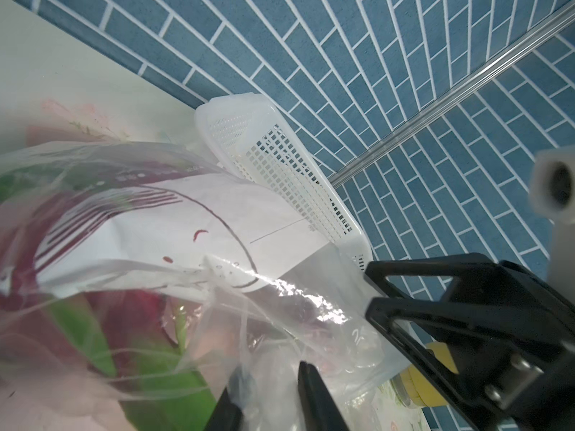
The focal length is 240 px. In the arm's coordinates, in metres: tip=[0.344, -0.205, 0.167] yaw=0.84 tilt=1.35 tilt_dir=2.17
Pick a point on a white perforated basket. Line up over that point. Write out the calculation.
White perforated basket: pixel (280, 159)
Going straight down, the gripper lands at: (117, 418)
Offset right in the image ≈ 0.107 m
Offset up in the image ≈ 0.384 m
Image right, in the arm's axes = (cos(yaw), sin(yaw)) = (cos(0.84), sin(0.84)) = (0.667, 0.745)
Image up, in the arm's axes = (-sin(yaw), cos(yaw)) = (-0.745, 0.667)
Move = offset right * image right + offset up * image up = 0.107 * (0.667, 0.745) + 0.384 * (-0.745, 0.667) = (-0.215, 0.336) m
New position = tip + move = (0.344, -0.205) + (-0.215, 0.336) = (0.129, 0.131) m
Length of the move = sqrt((-0.215)^2 + 0.336^2) = 0.399 m
Lined up before the move (within 0.02 m)? 0.399 >= 0.02, so no
